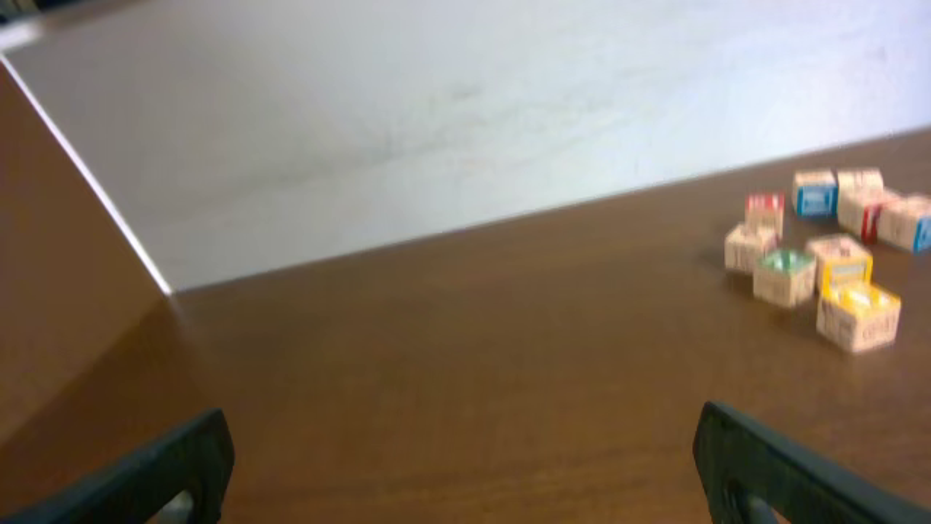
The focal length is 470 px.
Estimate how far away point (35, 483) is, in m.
0.405
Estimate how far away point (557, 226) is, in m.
0.572
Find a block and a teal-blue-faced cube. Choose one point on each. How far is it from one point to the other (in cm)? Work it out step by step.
Block: pixel (858, 307), depth ≈ 29.3 cm
Teal-blue-faced cube: pixel (816, 184), depth ≈ 43.6 cm
Difference in the image plane ≈ 13.0 cm
Depth difference = 43.6 − 29.3 = 14.3 cm
Straight-line distance = √(difference in the image plane² + depth difference²) = √(13.0² + 14.3²) = 19.3 cm
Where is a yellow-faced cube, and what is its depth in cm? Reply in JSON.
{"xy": [845, 259], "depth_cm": 33.6}
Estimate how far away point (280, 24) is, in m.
0.537
